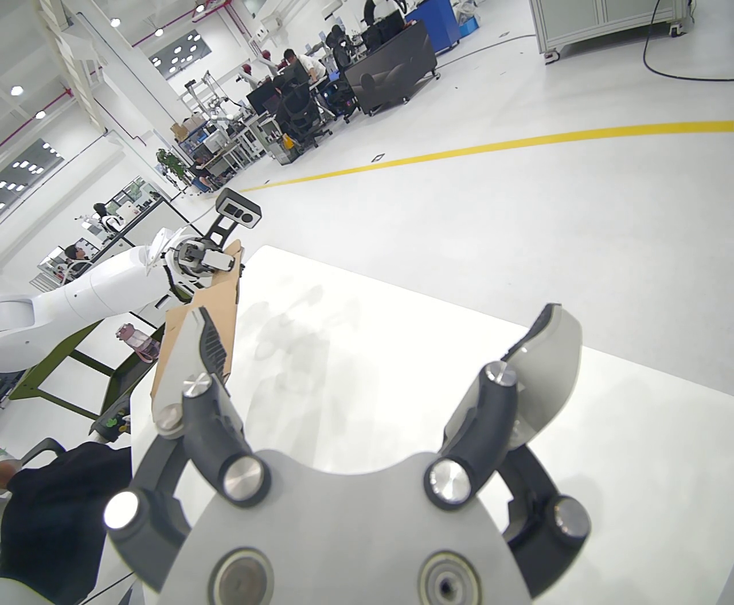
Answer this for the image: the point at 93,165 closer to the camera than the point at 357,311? no
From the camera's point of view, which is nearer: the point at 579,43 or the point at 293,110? the point at 579,43
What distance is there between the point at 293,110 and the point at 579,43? 3.19 meters
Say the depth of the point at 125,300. 0.44 meters
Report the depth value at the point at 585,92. 1.66 meters
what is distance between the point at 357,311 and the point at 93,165 7.22 meters
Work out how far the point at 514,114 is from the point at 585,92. 0.44 meters
